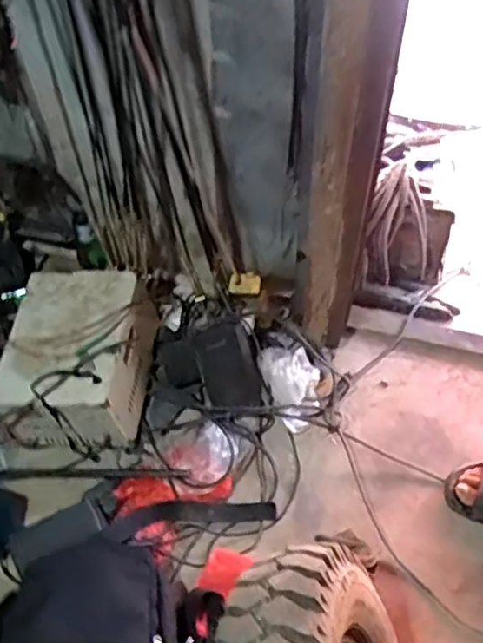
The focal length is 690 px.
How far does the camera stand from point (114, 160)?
119.8cm

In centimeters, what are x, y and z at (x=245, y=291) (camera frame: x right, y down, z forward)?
(0.7, -5.1, 123.4)

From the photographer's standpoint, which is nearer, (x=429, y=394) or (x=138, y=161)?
(x=138, y=161)

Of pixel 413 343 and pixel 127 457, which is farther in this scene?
pixel 413 343

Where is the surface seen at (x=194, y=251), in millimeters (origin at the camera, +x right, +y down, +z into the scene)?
(-95, -137, 1411)

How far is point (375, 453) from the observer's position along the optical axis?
125.1 cm

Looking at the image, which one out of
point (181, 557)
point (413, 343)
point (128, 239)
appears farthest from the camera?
point (413, 343)

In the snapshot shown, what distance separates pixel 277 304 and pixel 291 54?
52.3 cm

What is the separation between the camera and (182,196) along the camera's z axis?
4.212 ft

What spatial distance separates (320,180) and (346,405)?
17.94 inches

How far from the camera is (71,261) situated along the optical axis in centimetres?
152.7

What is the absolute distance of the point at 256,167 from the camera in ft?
3.933

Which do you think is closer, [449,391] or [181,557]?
[181,557]

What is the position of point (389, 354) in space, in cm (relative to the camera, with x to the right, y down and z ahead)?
(30.0, 6.9, 138.5)

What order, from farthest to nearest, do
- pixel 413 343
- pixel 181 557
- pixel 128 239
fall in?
1. pixel 413 343
2. pixel 128 239
3. pixel 181 557

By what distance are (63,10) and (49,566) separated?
78.4 centimetres

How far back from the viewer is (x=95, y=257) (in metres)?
1.498

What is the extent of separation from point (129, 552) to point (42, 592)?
0.149 metres

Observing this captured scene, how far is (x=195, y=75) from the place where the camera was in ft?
3.573

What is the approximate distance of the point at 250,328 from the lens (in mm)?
1300

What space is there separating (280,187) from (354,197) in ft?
0.552

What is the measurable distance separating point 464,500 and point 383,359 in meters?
0.329

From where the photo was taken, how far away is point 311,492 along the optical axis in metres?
1.187
